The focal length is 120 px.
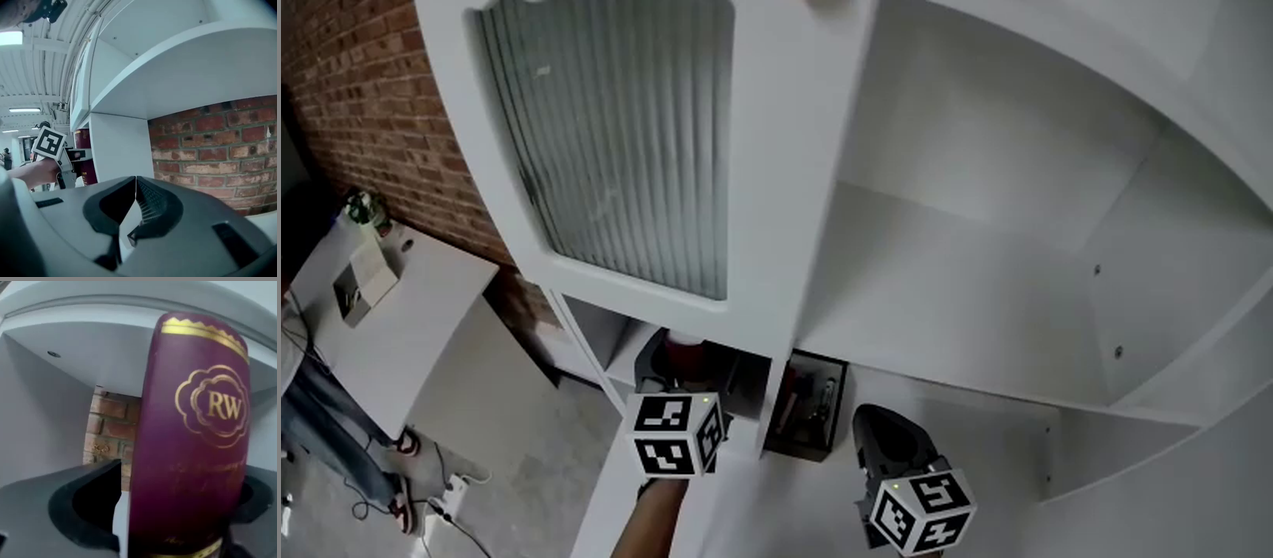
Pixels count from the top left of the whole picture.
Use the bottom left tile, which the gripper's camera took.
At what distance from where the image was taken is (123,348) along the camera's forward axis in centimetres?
7.6

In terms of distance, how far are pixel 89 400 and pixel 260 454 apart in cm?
30.9

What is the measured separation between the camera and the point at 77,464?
0.270 metres

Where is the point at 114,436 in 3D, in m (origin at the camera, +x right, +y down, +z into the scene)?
(-0.071, 0.050, 0.360)

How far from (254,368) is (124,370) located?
118mm

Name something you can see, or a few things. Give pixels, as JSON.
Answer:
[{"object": "maroon book", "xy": [192, 462]}]

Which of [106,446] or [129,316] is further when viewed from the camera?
[106,446]

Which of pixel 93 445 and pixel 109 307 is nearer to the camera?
pixel 109 307

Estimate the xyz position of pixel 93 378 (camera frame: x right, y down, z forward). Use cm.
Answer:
(-7.3, -6.2, 18.4)

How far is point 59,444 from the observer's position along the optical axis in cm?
19.5

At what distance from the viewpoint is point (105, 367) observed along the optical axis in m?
0.124

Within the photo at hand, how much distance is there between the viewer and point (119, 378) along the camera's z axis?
0.521 ft

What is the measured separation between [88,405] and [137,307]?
25.6 centimetres

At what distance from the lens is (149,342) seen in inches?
2.60

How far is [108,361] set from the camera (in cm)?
10.7

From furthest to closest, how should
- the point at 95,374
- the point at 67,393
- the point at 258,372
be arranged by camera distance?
1. the point at 67,393
2. the point at 95,374
3. the point at 258,372

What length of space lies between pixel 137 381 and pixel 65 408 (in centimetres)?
13.1

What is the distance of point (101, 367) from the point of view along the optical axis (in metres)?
0.127
